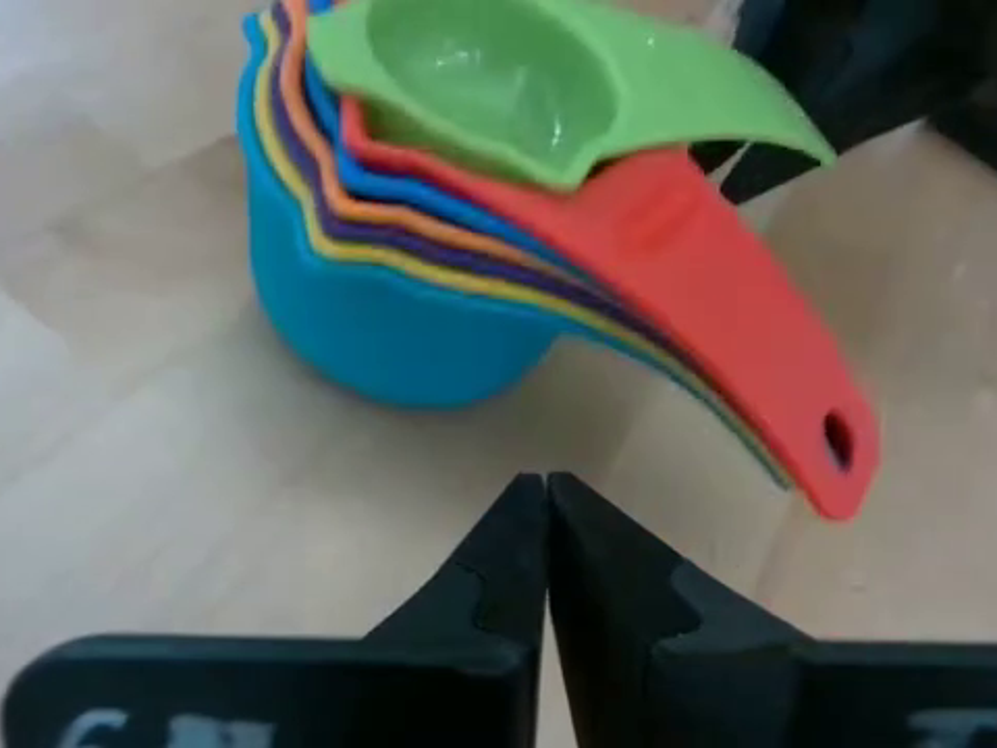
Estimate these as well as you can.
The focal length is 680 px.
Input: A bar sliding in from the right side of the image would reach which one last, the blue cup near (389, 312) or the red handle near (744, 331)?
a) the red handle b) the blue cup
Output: b
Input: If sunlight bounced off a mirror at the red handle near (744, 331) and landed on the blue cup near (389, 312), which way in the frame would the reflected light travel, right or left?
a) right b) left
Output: b
